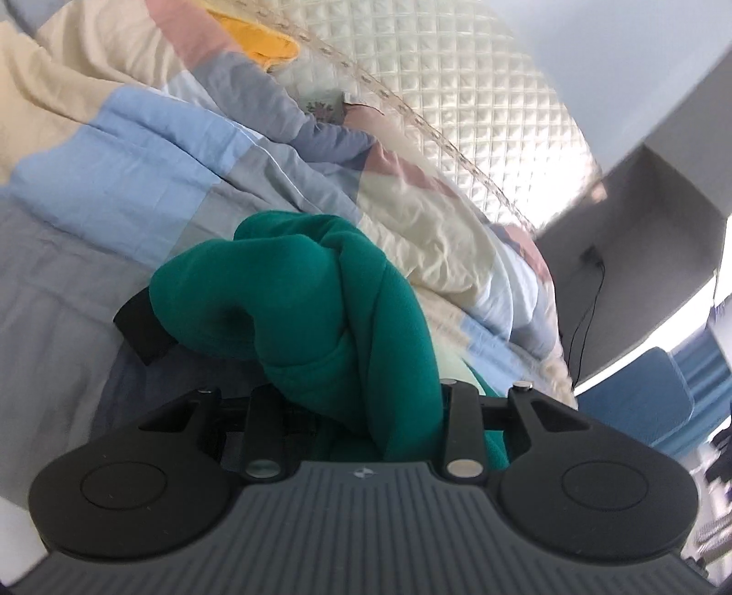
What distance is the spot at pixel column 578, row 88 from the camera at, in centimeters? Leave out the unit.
81.5
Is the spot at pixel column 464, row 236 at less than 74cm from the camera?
Yes
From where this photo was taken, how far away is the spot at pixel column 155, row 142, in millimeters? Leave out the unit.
285
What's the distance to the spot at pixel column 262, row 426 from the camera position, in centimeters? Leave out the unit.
7.7
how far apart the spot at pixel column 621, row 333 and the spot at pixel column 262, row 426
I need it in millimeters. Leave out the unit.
1462
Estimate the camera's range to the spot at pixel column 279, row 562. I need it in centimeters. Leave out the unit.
3.7
